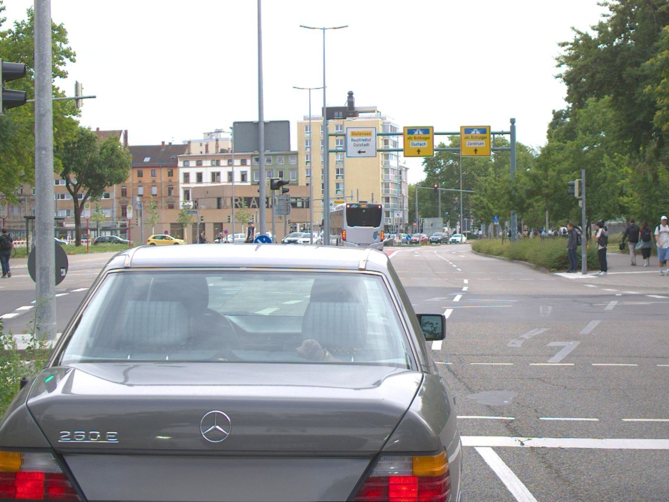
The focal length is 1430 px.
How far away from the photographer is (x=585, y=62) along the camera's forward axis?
68.1m

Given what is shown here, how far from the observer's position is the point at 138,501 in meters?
4.49

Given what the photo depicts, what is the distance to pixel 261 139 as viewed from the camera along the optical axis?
44139 millimetres

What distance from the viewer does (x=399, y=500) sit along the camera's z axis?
14.8 feet

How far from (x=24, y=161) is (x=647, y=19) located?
31.8 metres

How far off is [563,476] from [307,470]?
15.9 ft

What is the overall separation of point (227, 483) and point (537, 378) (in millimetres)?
10735

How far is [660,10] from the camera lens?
6711 centimetres

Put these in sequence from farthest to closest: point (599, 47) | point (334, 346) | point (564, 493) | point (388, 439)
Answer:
point (599, 47) → point (564, 493) → point (334, 346) → point (388, 439)

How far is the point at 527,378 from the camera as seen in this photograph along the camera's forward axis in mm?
14917

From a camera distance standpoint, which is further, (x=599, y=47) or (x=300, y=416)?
(x=599, y=47)

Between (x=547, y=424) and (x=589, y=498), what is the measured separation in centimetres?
316

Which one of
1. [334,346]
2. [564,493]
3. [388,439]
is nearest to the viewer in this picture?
[388,439]

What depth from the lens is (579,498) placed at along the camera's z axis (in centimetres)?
823

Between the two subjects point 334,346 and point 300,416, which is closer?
point 300,416

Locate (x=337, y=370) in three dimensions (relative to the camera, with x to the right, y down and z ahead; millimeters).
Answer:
(11, 428, 5161)

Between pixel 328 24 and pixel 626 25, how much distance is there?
15.6 metres

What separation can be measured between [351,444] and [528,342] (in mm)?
14983

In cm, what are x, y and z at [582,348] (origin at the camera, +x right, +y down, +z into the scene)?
(319, 124, 1845)

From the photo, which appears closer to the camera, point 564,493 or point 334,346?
point 334,346

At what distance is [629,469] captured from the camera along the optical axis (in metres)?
9.41

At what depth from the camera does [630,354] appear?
17847 mm

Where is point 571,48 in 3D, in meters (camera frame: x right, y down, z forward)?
(11.73, -9.95, 70.84)
